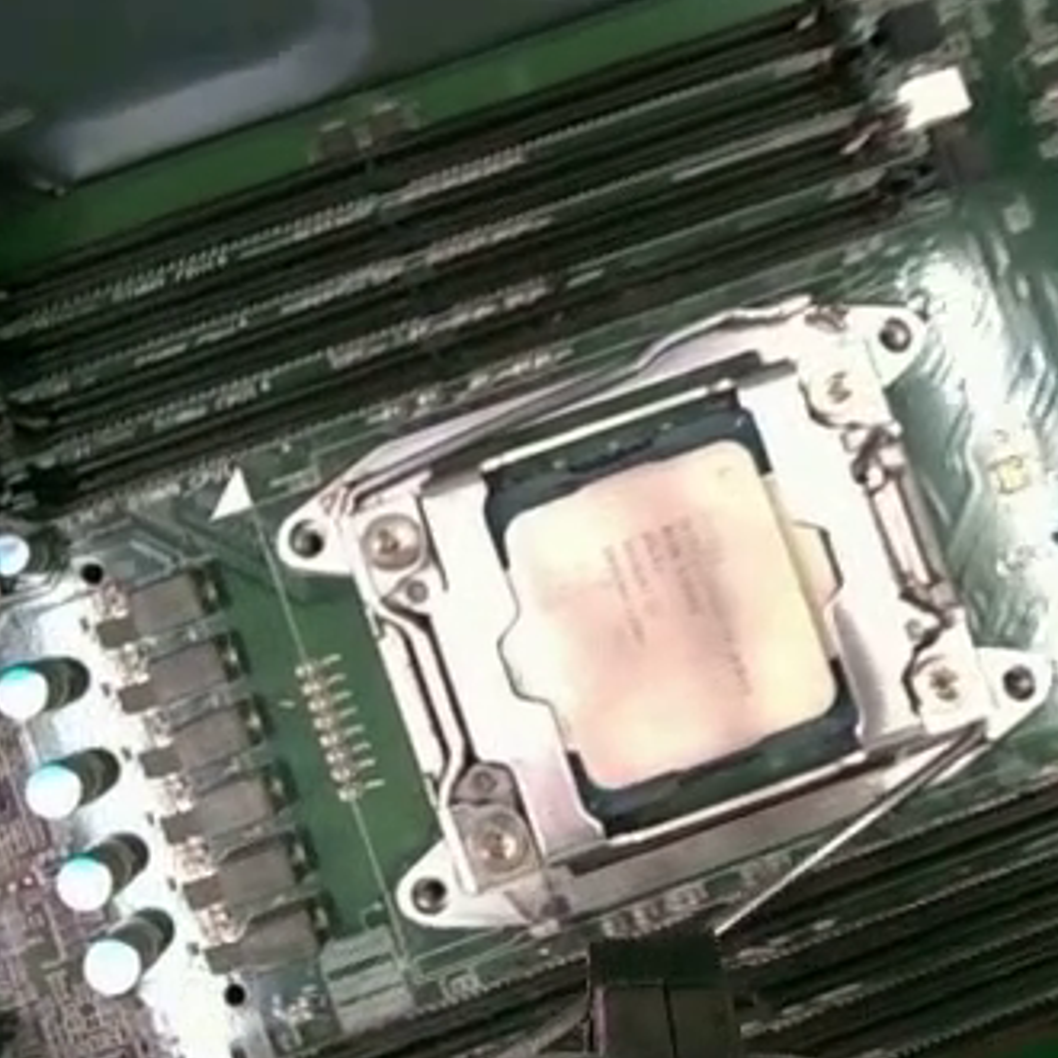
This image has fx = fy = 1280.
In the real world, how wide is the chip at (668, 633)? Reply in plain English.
4.4 cm
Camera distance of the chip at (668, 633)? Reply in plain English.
The chip at (668, 633) sits about 18.4 cm away.
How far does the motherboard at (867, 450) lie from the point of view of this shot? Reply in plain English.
The camera is 18.9 cm from the motherboard at (867, 450).
